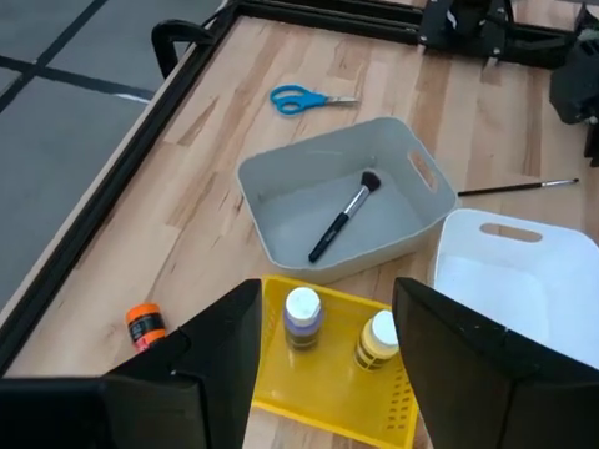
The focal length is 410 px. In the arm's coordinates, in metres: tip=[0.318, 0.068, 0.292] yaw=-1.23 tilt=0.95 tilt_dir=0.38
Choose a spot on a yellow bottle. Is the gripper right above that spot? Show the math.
Yellow bottle: at (376, 348)
Spot straight below the gripper: (327, 431)
Gap right in the picture ~ 0.040 m
Gap up in the picture ~ 0.054 m
Picture right, in the arm's axes = (cos(yaw), sin(yaw)) = (cos(-1.23), sin(-1.23)) = (0.334, -0.942)
Picture up, in the arm's axes = (-sin(yaw), cos(yaw)) = (0.942, 0.334)
Move = gap right * picture right + gap up * picture up = 0.040 * (0.334, -0.942) + 0.054 * (0.942, 0.334) = (0.064, -0.020) m
Target = tip + move = (0.318, 0.068) + (0.064, -0.020) = (0.382, 0.048) m
Length of the move = sqrt(0.064**2 + (-0.020)**2) = 0.067 m
Lined up (within 0.02 m)? 0.067 >= 0.02, so no
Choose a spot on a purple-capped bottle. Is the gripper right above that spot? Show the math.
Purple-capped bottle: at (303, 313)
Spot straight below the gripper: (327, 431)
Gap right in the picture ~ -0.016 m
Gap up in the picture ~ 0.076 m
Picture right, in the arm's axes = (cos(yaw), sin(yaw)) = (cos(-1.23), sin(-1.23)) = (0.334, -0.942)
Picture up, in the arm's axes = (-sin(yaw), cos(yaw)) = (0.942, 0.334)
Move = gap right * picture right + gap up * picture up = -0.016 * (0.334, -0.942) + 0.076 * (0.942, 0.334) = (0.066, 0.040) m
Target = tip + move = (0.318, 0.068) + (0.066, 0.040) = (0.384, 0.108) m
Length of the move = sqrt(0.066**2 + 0.040**2) = 0.077 m
Lined up (within 0.02 m)? 0.077 >= 0.02, so no
